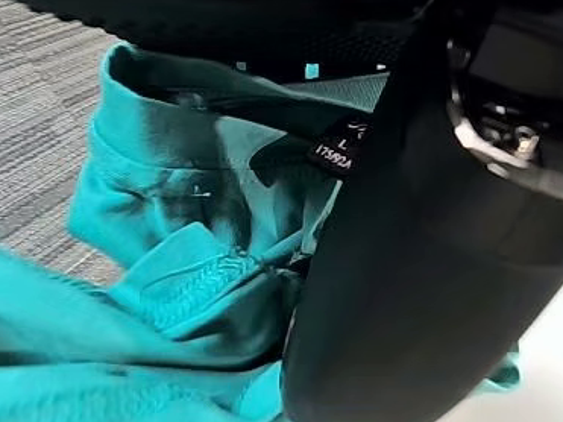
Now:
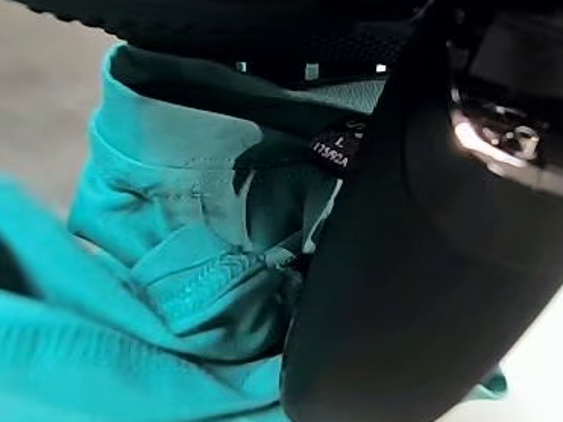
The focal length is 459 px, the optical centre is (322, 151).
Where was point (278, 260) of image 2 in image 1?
moved
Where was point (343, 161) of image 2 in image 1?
moved
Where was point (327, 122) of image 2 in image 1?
moved
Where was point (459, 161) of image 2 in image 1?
on the gripper
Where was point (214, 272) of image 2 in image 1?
moved
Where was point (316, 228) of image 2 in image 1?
moved
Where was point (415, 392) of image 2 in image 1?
on the gripper
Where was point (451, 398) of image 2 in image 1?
on the gripper
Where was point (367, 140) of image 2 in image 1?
on the gripper
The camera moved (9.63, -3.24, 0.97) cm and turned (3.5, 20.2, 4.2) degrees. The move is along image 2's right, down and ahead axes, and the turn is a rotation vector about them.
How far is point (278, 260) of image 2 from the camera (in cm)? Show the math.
Same point in image 1: it moved, so can't triangulate
Estimated depth ~ 10.8 cm
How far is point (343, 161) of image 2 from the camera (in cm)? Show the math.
Same point in image 1: it moved, so can't triangulate
Estimated depth ~ 9.4 cm
